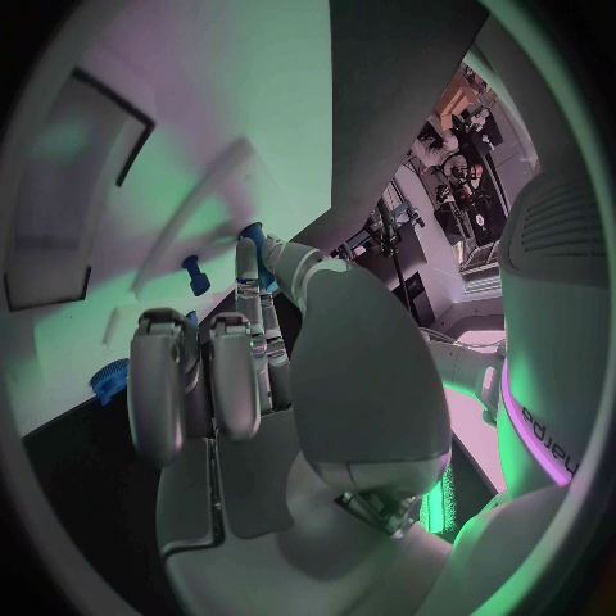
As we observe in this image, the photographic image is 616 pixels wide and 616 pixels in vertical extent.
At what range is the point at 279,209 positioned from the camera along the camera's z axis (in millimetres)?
138

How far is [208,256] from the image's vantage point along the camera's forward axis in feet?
0.384

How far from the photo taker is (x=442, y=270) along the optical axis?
251.7cm

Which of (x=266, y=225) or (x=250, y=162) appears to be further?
(x=266, y=225)

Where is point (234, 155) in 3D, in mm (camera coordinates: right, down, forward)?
(-33, -59, 67)

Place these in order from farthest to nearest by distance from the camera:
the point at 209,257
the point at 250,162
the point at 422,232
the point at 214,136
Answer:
the point at 422,232, the point at 209,257, the point at 250,162, the point at 214,136

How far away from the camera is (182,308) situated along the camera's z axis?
0.521ft

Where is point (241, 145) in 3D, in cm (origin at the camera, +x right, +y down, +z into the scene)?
(-2.9, -6.2, 6.6)

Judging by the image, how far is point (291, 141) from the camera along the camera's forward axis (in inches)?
3.26

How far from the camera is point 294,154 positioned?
9.4cm

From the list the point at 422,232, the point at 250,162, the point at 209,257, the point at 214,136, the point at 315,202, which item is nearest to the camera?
the point at 214,136

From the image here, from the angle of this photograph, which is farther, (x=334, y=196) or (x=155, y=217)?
(x=334, y=196)

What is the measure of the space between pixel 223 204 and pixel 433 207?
3.488 meters

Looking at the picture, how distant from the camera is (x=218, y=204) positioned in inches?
3.29

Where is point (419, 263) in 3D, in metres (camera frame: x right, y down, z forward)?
(1.027, -0.311, 1.309)

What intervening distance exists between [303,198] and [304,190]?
11 mm

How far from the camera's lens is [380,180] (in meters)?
0.245

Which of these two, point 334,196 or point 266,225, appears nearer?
point 266,225

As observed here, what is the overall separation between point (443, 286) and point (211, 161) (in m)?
3.662

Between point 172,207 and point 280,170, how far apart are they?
6.8cm

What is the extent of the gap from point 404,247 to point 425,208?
1.895 metres

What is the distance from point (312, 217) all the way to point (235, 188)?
0.462 ft

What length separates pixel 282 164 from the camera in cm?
9.6
